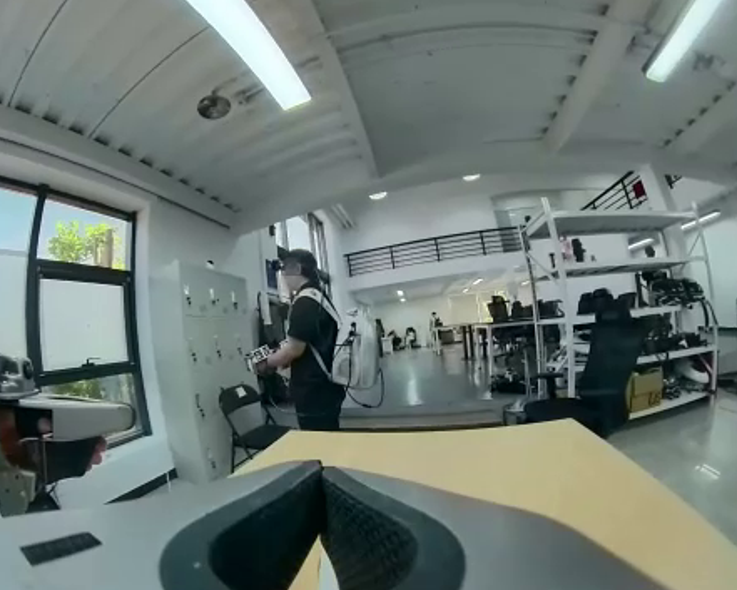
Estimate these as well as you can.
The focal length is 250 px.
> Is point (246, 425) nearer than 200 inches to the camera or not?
yes
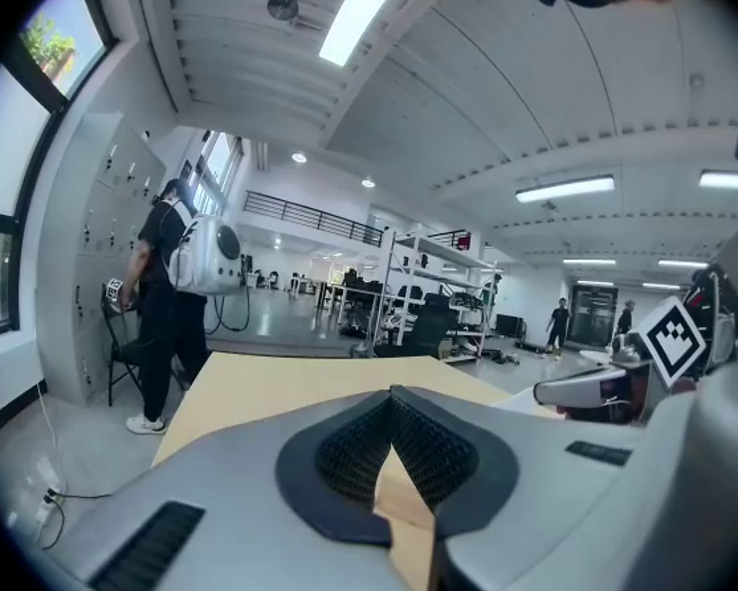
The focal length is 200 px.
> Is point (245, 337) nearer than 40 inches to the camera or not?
no
